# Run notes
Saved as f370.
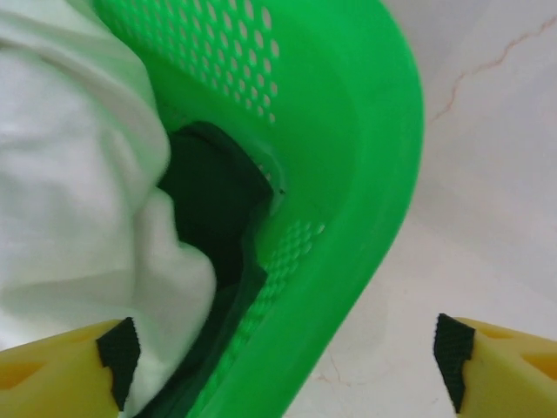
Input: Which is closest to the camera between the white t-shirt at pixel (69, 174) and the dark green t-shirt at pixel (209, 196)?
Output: The white t-shirt.
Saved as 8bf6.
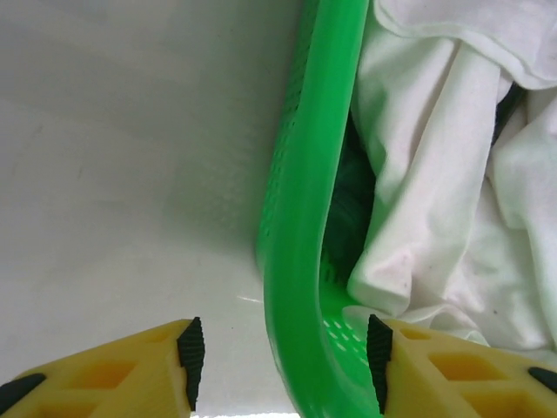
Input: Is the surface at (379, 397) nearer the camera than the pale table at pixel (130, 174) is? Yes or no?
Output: Yes.
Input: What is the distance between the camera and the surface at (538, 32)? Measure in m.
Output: 0.126 m.
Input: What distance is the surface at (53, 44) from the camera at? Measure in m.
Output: 0.143 m.
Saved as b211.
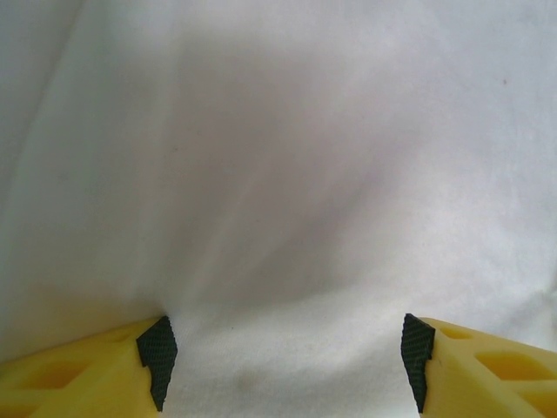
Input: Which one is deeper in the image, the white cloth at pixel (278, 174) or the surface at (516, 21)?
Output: The surface at (516, 21).
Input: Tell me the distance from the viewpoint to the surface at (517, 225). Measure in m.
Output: 0.181 m.
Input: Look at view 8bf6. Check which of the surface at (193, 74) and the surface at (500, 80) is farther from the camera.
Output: The surface at (193, 74).
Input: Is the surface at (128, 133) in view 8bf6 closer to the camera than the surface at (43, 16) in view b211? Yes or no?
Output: No.
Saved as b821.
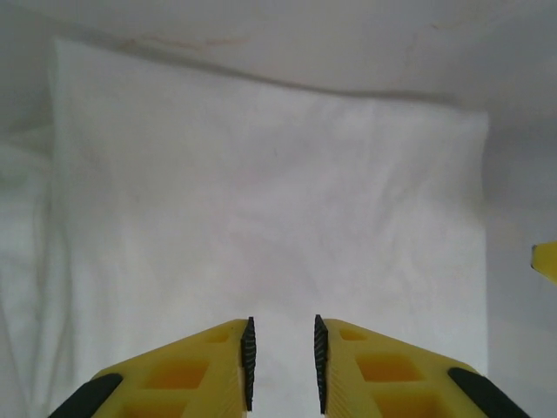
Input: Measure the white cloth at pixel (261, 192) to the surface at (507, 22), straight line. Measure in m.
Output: 0.329 m.
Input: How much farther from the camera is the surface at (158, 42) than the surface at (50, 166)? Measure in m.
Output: 0.027 m.
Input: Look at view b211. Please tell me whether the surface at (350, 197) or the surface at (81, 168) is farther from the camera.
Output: The surface at (350, 197).
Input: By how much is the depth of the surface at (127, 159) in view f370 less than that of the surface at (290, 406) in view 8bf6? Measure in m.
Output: 0.058 m.
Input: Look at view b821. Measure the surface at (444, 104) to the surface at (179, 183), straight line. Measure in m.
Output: 0.242 m.
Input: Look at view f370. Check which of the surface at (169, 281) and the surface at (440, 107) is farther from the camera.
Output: The surface at (440, 107).
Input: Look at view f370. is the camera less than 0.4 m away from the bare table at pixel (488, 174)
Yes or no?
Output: Yes.
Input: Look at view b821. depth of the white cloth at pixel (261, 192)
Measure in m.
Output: 0.223 m.
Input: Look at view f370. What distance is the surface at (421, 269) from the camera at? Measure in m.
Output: 0.178 m.
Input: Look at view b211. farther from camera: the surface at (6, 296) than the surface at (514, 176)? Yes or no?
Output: No.
